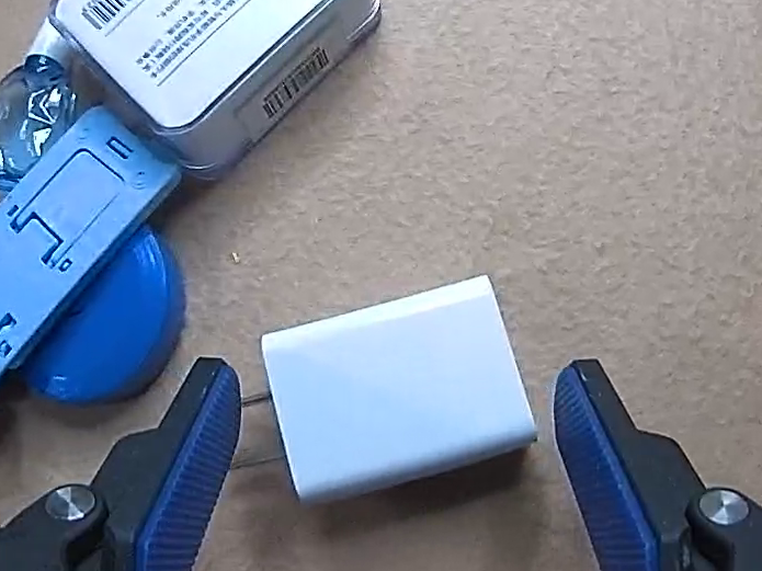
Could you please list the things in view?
I can see a white plug adapter, a clear-edged box with barcodes, a flat light blue plastic piece, a round blue object, a shiny transparent item and two gripper jaws.
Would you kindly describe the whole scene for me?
A white plug adapter with metal prongs lies between the two black and blue jaws of a gripper. Several other items are gathered at the upper left, including a box with barcodes and some blue plastic pieces. The rest of the surface is mostly clear.
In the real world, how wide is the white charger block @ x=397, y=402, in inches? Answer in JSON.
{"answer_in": 1.8}
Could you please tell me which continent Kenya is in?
Kenya is in Africa.
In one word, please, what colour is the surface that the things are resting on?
Brown
